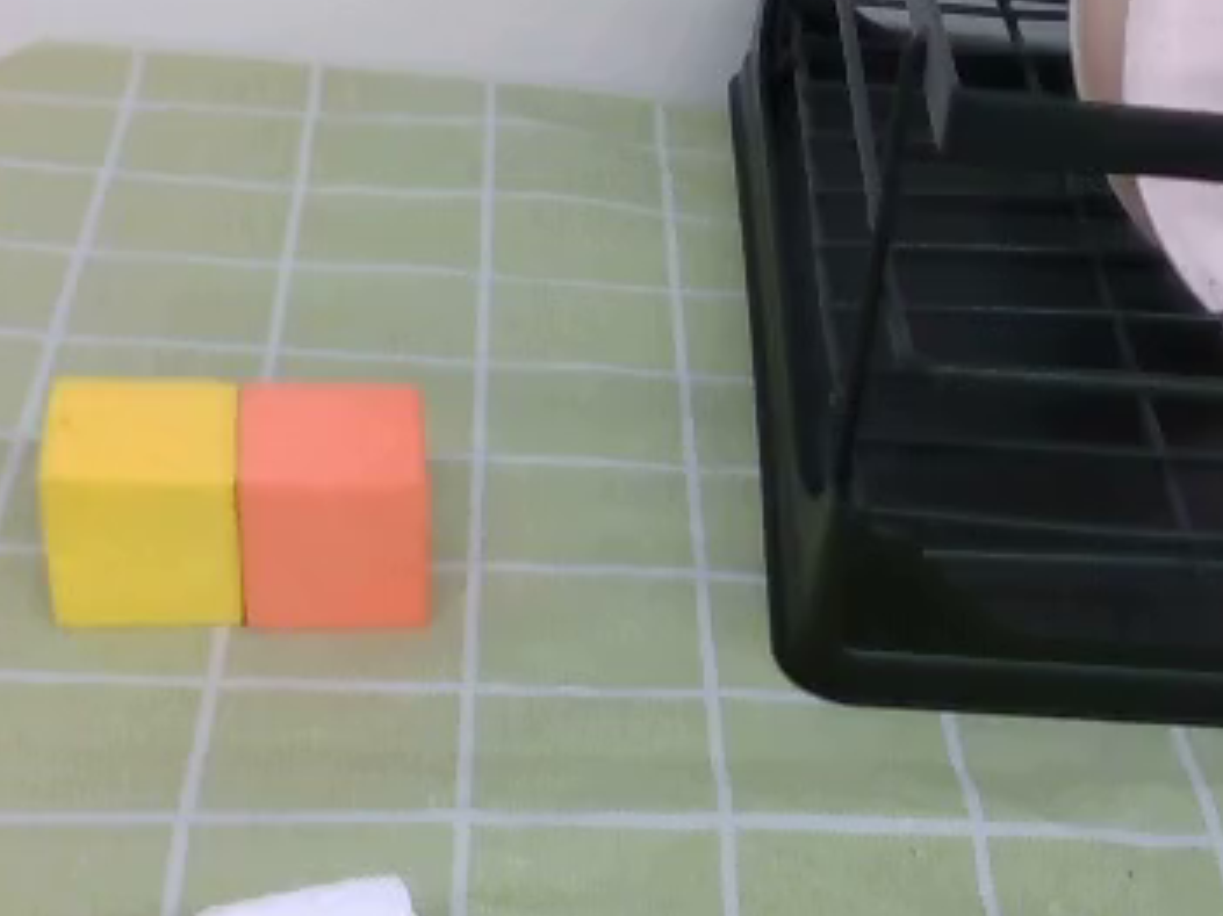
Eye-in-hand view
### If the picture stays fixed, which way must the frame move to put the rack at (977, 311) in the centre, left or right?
Right.

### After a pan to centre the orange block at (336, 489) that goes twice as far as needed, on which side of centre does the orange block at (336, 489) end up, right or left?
Right.

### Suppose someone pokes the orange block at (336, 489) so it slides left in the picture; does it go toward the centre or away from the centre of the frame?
Away from the centre.

